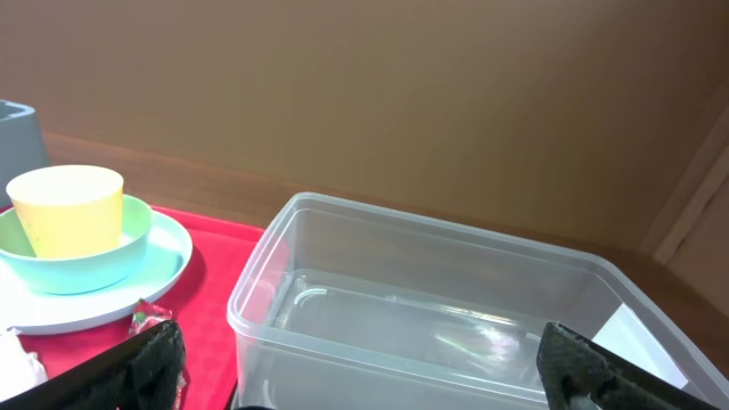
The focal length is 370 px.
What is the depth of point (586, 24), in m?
0.502
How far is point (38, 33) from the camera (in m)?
0.545
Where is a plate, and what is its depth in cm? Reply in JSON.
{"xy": [41, 313], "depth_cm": 28.8}
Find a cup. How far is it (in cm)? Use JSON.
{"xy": [64, 195], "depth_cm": 29.2}
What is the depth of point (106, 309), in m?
0.304
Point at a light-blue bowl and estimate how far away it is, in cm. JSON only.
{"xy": [59, 275], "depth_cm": 29.6}
